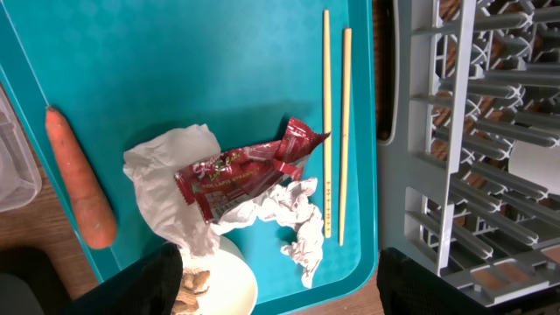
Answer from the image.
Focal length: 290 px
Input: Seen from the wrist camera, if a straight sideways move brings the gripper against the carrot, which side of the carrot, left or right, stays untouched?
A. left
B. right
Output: A
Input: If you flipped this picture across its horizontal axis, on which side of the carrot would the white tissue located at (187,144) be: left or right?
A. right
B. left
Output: A
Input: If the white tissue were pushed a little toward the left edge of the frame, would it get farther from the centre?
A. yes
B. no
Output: A
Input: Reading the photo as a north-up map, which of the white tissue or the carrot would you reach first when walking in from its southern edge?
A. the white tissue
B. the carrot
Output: B
